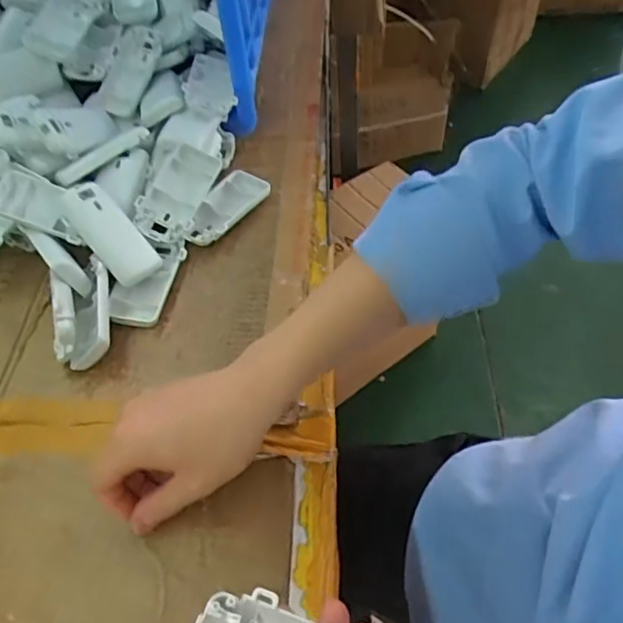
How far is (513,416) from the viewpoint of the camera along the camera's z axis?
3.688ft

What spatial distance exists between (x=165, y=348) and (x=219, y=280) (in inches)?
2.96

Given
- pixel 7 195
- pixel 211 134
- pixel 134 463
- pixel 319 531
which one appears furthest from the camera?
pixel 211 134

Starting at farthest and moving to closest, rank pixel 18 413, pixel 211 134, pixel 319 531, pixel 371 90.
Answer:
pixel 371 90
pixel 211 134
pixel 18 413
pixel 319 531

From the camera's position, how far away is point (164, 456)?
0.350 meters

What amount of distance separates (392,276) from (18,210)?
1.007 ft

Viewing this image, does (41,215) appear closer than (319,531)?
No

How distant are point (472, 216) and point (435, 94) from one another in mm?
1177

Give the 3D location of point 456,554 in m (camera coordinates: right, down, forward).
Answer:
(0.117, 0.196, 0.477)

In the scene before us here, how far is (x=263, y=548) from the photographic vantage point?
0.387m

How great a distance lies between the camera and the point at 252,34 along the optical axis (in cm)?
60.2

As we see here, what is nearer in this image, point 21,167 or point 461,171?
point 461,171

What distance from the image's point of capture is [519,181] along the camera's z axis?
361 mm

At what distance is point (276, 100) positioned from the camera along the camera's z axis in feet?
2.079

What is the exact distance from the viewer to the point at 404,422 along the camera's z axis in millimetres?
1215

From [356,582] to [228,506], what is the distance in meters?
0.185

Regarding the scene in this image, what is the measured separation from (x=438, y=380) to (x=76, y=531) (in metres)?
0.910

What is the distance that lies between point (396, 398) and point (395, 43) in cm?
78.0

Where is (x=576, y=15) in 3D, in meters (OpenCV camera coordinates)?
(0.865, -0.968, 1.930)

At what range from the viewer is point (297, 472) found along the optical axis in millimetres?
410

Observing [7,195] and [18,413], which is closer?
[18,413]

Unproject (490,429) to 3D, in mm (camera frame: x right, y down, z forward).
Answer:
(371, 244, 1223)

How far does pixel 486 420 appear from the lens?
48.07 inches
